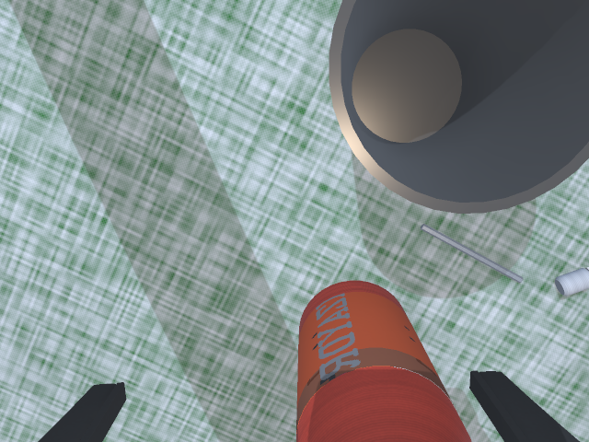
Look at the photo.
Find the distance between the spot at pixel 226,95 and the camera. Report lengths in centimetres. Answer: 20.3
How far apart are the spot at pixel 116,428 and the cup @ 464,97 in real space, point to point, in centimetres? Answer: 23.4
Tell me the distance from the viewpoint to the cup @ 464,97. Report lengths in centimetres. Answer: 19.4
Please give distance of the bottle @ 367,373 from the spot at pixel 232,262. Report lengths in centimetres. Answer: 9.8
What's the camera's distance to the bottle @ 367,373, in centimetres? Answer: 14.1
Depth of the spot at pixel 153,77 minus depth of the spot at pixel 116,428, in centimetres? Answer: -3.9
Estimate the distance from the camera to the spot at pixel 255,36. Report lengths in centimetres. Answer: 19.8
